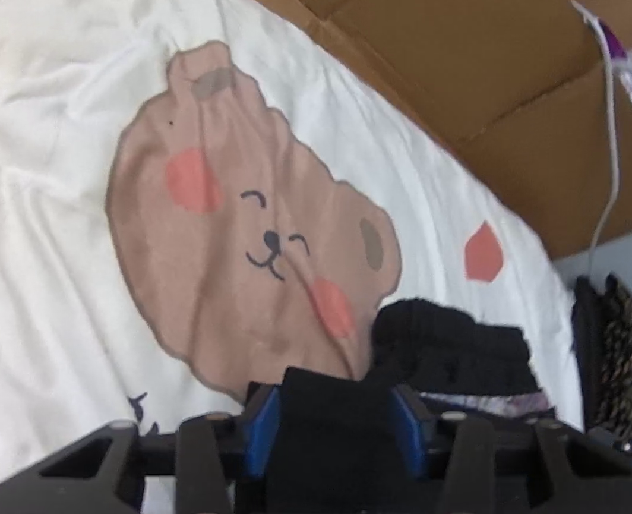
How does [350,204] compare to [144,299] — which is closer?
[144,299]

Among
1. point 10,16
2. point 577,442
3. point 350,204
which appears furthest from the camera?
point 350,204

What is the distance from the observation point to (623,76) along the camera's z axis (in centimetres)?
38.0

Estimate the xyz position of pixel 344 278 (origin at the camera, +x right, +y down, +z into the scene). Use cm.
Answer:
(1.7, 1.3, 26.0)

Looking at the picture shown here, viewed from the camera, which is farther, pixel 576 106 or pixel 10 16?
pixel 576 106

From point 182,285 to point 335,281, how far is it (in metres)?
0.097

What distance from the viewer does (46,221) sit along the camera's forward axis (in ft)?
0.504

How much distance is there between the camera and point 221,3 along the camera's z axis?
0.895 ft

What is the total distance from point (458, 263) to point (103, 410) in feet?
0.979

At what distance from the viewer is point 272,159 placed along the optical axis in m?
0.250

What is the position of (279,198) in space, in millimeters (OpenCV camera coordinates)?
(-20, -33, 243)

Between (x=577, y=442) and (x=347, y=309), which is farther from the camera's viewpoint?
(x=347, y=309)

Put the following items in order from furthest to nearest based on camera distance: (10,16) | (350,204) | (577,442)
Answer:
(350,204) > (10,16) > (577,442)

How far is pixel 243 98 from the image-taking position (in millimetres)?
252

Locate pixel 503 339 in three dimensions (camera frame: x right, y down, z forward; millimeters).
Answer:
(126, 54, 272)

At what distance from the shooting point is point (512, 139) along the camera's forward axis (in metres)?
0.436

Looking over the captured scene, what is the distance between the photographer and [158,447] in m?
0.086

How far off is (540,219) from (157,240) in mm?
473

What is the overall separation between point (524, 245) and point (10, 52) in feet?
1.586

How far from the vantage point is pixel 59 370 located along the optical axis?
0.140 metres

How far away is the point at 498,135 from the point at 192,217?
0.370m

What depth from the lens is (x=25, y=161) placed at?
15.5cm

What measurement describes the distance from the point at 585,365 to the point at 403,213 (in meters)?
0.326
